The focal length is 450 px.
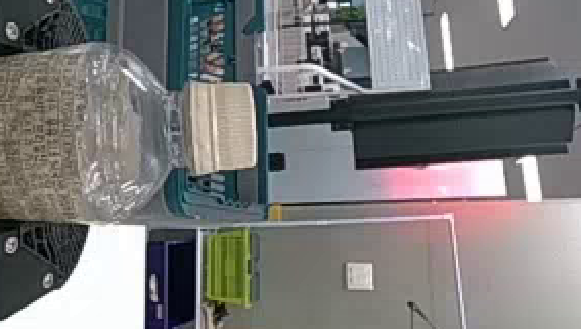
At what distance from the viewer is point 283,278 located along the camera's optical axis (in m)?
2.277

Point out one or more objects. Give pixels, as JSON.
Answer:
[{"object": "beige ribbed cap", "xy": [221, 127]}, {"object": "clear bottle", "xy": [129, 137]}]

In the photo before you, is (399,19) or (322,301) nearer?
(399,19)

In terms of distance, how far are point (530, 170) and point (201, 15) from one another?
313.8 cm

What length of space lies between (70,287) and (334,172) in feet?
6.071

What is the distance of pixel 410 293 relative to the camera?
2173mm

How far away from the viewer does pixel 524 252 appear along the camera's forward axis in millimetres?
2141

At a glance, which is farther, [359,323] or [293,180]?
[293,180]

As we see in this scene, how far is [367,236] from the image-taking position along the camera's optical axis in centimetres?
224.7

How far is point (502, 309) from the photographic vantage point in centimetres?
212.3

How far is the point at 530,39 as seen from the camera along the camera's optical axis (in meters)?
3.971

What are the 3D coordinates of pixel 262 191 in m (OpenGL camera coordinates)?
(-0.037, -0.034, -0.577)

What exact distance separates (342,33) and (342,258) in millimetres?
7624

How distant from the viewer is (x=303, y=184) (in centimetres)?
235.1

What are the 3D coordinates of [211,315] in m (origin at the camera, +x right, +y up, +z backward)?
(-0.360, -0.682, -2.025)

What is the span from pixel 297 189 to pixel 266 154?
1776 millimetres

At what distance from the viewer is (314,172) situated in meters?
2.352

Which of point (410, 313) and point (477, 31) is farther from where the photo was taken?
point (477, 31)
